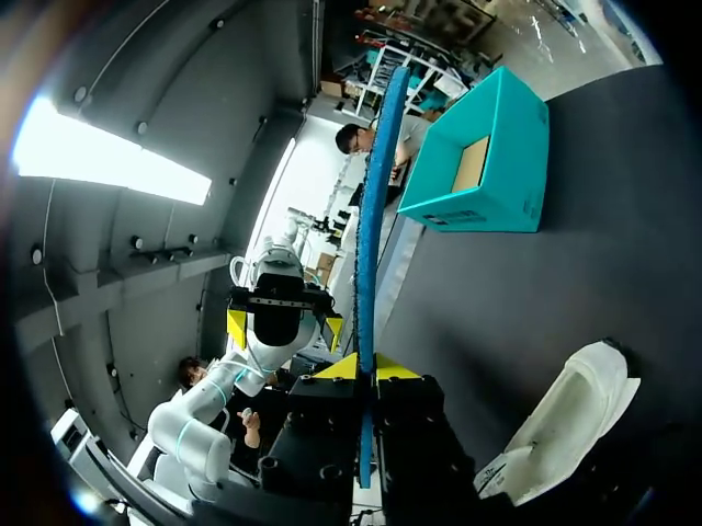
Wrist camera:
closest to cam between the insole near x=375, y=197 and the surface at x=207, y=157?
=> insole near x=375, y=197
How far away does the surface at x=284, y=100 sit from the point where this was shot, in m? Digits only.
=> 3.87
depth from camera for the surface at x=347, y=96
Give it in m. Digits only.
=> 3.87
What's the 3D distance the surface at x=496, y=437 to the insole near x=375, y=197, in m? Digits only.
=> 0.36
Which of these two is further from the camera: the surface at x=496, y=437, the surface at x=178, y=328?
=> surface at x=178, y=328
